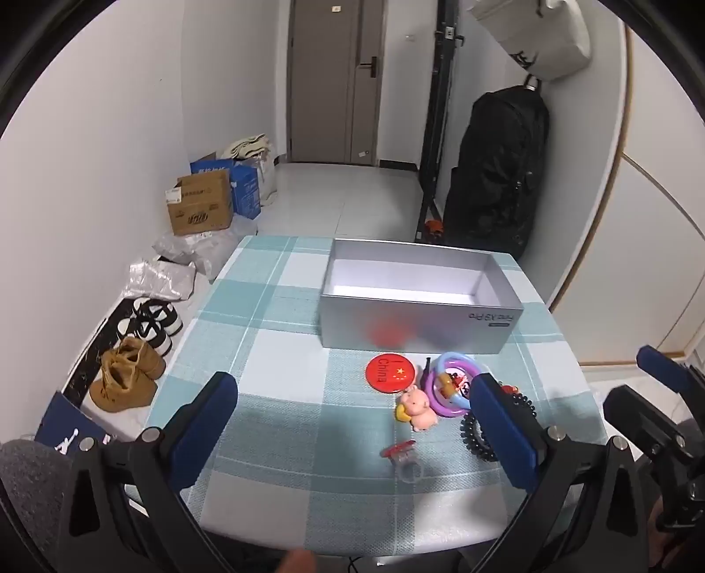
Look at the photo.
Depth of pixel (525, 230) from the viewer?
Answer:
It's roughly 48.7 cm from the lens.
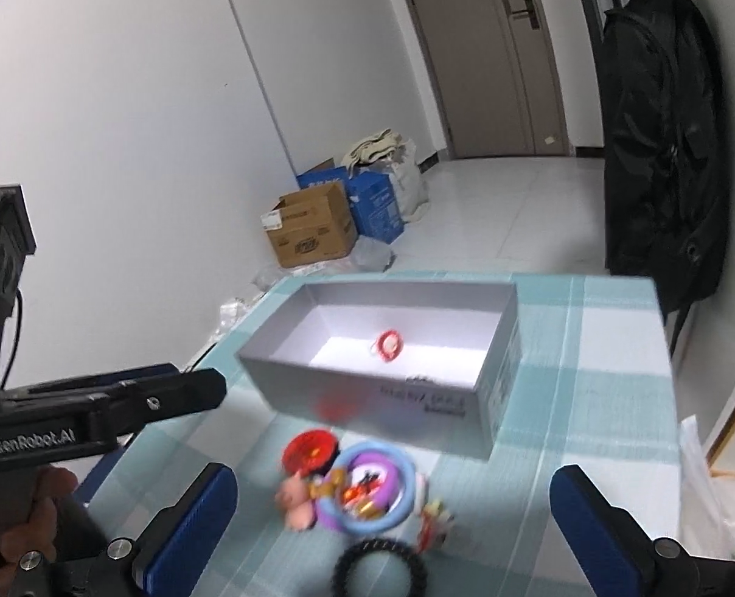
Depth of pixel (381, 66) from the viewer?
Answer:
It's roughly 191.0 cm from the lens.
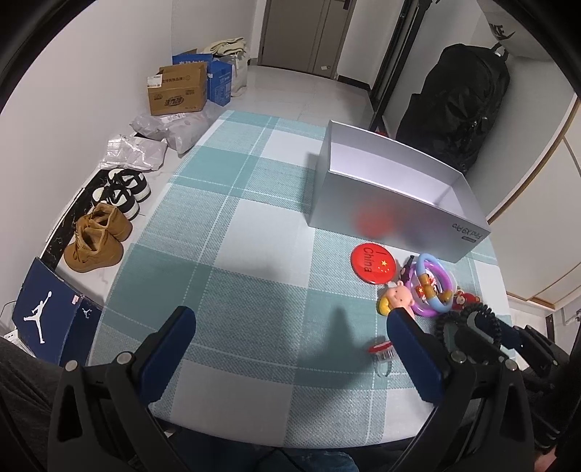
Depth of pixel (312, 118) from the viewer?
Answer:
It's roughly 120.3 cm from the lens.
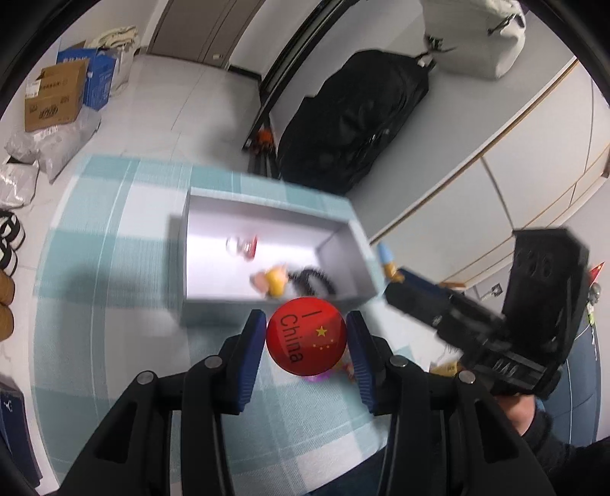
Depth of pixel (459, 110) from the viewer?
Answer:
It's roughly 33.7 cm from the lens.
